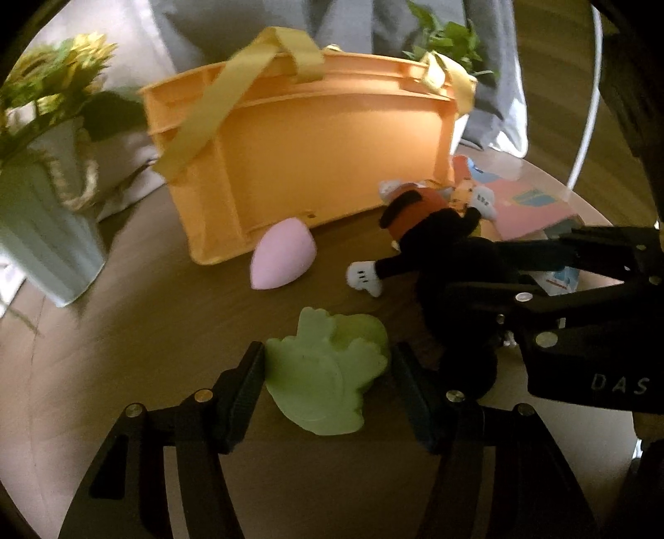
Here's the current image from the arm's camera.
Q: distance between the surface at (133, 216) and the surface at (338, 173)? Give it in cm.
About 27.5 cm.

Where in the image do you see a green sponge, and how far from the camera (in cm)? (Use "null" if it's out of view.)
(328, 373), 9.7 cm

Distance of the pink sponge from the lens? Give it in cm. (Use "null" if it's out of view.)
Maybe 15.5 cm.

